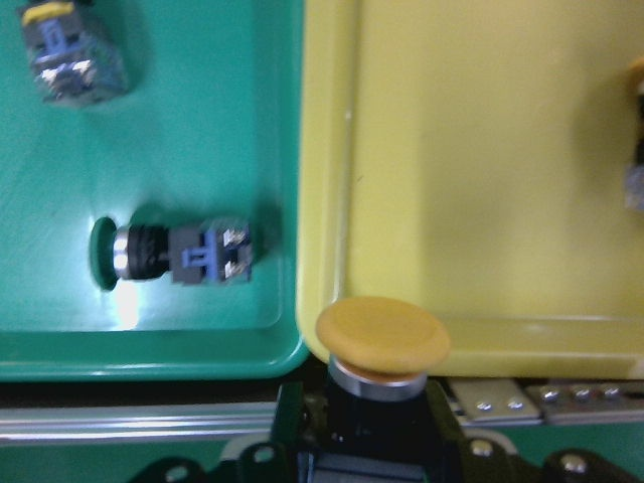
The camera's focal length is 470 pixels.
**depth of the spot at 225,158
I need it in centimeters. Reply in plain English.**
Seen from the camera, the spot at 225,158 lies at a depth of 25.8 cm.

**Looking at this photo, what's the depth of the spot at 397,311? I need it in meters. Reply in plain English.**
The distance between the lens and the spot at 397,311 is 0.164 m.

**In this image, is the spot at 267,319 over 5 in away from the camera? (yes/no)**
yes

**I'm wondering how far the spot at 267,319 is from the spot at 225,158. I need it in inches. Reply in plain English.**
Going straight from the spot at 225,158 to the spot at 267,319 covers 3.7 in.

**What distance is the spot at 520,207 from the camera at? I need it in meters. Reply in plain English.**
The depth of the spot at 520,207 is 0.262 m.

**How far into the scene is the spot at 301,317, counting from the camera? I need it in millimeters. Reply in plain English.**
From where the picture was taken, the spot at 301,317 is about 245 mm away.

